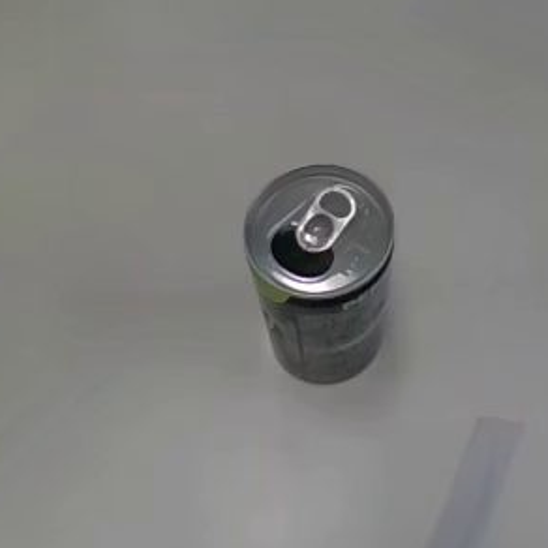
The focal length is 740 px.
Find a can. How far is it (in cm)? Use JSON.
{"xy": [319, 258], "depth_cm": 25.5}
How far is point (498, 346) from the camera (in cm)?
33.3
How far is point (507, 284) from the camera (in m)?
0.34
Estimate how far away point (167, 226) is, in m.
0.39
